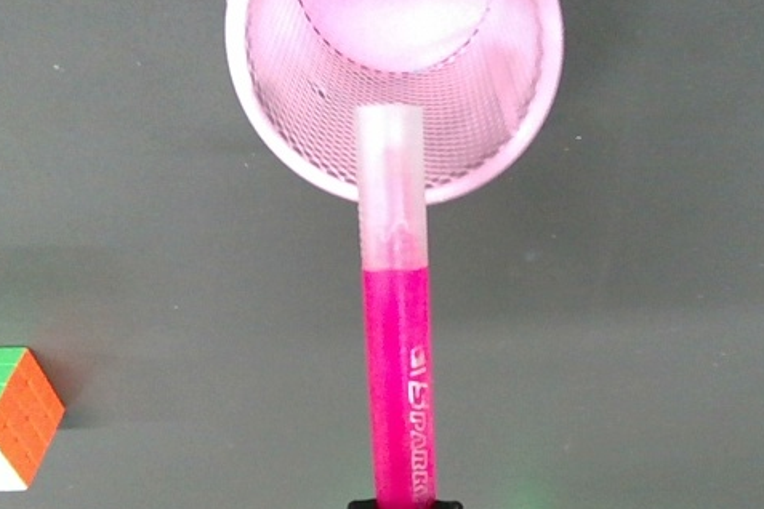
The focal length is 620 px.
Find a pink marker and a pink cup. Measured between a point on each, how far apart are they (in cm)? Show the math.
Pink marker: at (398, 402), depth ~ 14.5 cm
Pink cup: at (273, 116), depth ~ 18.3 cm
Difference across the image ~ 8.9 cm
Depth difference = 18.3 - 14.5 = 3.8 cm
Distance = sqrt(difference across the image**2 + depth difference**2) = sqrt(8.9**2 + 3.8**2) = 9.7 cm
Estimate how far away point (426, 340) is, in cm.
14.6
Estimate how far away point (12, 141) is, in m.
0.275
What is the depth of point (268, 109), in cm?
18.0
